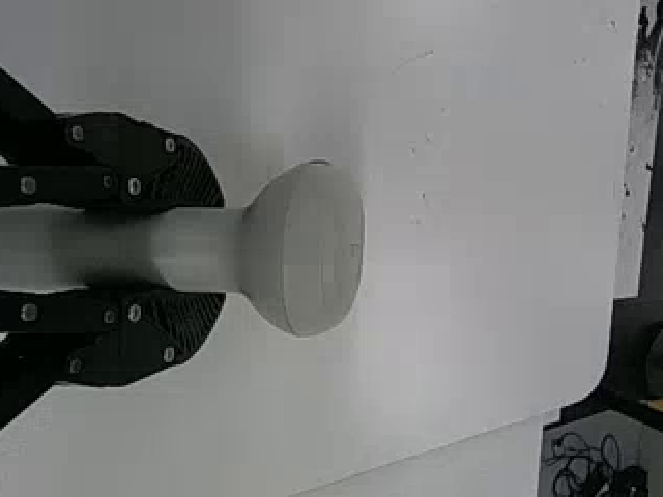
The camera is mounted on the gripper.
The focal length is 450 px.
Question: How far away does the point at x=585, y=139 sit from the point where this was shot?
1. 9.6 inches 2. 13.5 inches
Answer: 2

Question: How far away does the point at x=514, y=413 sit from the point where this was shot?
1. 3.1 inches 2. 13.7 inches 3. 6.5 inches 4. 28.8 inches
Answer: 2

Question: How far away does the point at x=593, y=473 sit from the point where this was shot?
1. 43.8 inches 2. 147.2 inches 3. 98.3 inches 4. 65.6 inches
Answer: 4

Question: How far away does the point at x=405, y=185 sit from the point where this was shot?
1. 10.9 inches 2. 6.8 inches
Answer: 1

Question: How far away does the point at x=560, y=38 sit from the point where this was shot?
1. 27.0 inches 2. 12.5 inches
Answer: 2

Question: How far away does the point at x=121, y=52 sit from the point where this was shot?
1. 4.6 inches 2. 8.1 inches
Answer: 2

